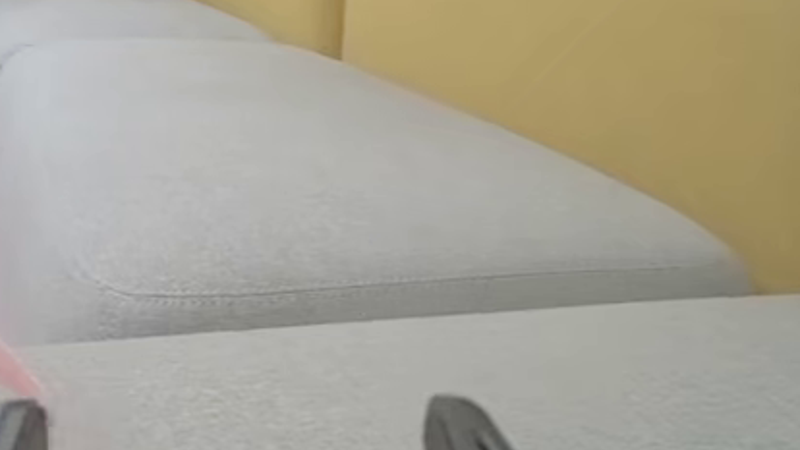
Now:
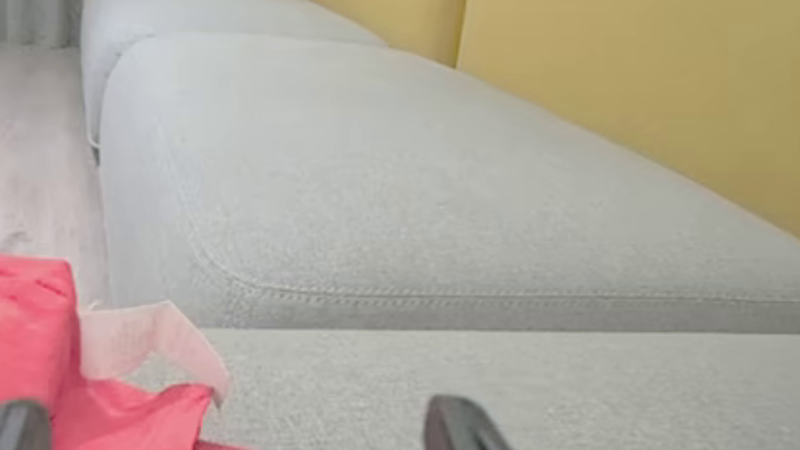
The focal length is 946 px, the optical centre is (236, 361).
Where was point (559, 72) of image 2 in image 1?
[437, 57]
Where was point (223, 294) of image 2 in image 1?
[97, 304]
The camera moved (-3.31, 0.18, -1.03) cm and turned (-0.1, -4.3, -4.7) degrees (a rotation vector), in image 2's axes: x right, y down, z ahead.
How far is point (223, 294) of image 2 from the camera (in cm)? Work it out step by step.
Match in image 1: (97, 304)
Lens distortion: small
Corrected for the turn = (97, 304) rotated by (0.1, 4.3, 4.7) degrees = (174, 295)
Disparity in x = 174 - 223 = -49 px
Pixels from centre = 174 - 236 = -62 px
Depth = (focal length * move right - pixels from centre * move ahead) / disparity = (946 * (-3.31) - (-62) * (-1.03)) / (-49) = (-3131.26 - 63.86) / (-49) = -3195.12 / (-49) = 65.2 cm
